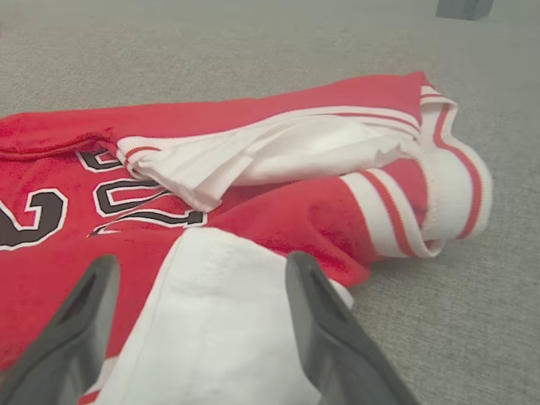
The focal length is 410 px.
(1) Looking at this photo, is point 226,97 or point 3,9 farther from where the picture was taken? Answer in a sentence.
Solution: As for point 226,97 and point 3,9, the farther away is point 3,9.
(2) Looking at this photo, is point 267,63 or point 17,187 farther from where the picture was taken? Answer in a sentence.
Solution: As for point 267,63 and point 17,187, the farther away is point 267,63.
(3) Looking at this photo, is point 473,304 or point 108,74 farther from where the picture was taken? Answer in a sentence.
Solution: As for point 473,304 and point 108,74, the farther away is point 108,74.
